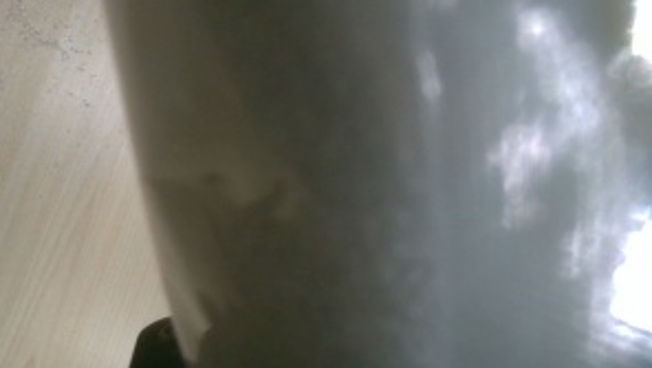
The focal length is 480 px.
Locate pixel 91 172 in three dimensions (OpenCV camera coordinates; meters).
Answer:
(-0.122, -0.005, 0.256)

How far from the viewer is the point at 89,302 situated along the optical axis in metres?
0.297

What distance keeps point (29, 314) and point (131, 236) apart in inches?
3.41

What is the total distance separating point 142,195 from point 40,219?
0.089 metres

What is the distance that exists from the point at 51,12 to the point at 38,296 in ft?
0.456

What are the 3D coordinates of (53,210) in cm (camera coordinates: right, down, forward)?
(-13.1, 1.3, 23.6)

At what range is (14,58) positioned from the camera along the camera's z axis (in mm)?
187

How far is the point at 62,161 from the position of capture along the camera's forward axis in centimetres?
23.2

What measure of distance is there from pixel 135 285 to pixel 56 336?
0.083m

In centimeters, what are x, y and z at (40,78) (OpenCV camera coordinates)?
(-11.5, -4.3, 20.3)

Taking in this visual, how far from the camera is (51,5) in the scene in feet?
0.647

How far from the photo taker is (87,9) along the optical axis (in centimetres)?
21.6

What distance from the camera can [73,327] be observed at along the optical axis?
28.7 centimetres

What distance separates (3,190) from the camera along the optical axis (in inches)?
7.91

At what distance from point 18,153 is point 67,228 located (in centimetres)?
5.9

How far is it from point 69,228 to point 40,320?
0.052m

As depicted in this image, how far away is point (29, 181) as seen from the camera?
0.215 metres

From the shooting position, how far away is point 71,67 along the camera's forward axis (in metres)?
0.218
